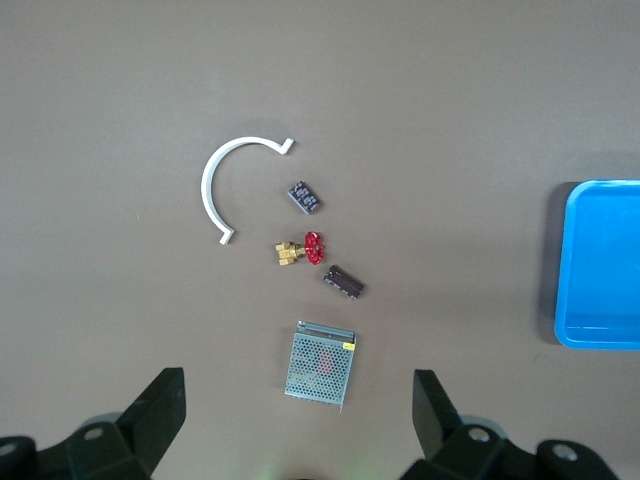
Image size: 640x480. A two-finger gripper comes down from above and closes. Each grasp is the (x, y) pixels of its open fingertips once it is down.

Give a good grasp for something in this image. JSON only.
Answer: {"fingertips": [[294, 207], [316, 186]]}

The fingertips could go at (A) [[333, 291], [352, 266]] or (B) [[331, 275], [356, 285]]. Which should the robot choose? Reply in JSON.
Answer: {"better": "A", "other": "too_narrow"}

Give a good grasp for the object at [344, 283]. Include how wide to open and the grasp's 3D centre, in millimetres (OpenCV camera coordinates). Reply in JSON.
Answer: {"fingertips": [[336, 291], [351, 268]], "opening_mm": 45, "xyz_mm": [34, 59, 637]}

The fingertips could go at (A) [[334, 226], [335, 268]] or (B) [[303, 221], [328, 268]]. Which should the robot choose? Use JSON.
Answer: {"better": "B", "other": "misses"}

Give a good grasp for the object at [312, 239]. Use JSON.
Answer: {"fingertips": [[301, 247], [328, 245]]}

